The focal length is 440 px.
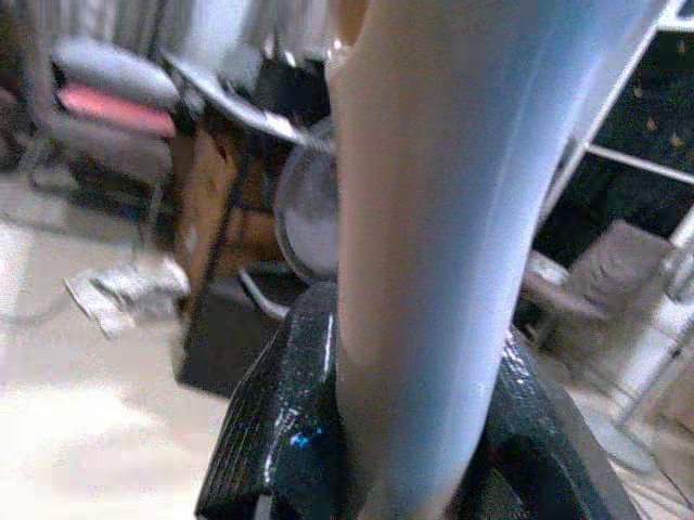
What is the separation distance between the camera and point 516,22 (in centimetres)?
4.3

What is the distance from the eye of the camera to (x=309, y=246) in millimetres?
1010

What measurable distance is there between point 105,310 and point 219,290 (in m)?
0.401

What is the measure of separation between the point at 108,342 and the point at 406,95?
4.029 ft

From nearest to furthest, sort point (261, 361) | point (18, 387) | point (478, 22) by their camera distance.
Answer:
point (478, 22)
point (261, 361)
point (18, 387)

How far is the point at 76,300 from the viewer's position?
1166 mm

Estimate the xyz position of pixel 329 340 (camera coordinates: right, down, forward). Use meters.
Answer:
(-0.003, 0.012, 0.066)

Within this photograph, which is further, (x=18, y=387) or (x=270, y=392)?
(x=18, y=387)

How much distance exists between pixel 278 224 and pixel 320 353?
0.906 meters

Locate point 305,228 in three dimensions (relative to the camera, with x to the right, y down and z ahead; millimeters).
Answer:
(-102, -75, 992)

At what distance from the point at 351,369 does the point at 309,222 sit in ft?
3.104

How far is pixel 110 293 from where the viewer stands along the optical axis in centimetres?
119.9

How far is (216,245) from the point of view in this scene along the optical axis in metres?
1.118

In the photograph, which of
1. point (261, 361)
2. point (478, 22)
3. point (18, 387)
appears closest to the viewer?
point (478, 22)

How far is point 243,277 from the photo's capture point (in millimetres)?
1051

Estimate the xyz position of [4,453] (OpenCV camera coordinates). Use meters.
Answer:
(-0.621, 0.345, 0.785)

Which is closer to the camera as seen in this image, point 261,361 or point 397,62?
point 397,62

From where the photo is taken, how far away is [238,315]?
1005mm

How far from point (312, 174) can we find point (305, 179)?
0.063ft

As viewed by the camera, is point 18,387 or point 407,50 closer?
point 407,50

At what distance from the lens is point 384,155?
0.168 ft

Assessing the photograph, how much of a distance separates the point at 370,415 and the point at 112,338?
1.226 m

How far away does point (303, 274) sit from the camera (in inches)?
40.69
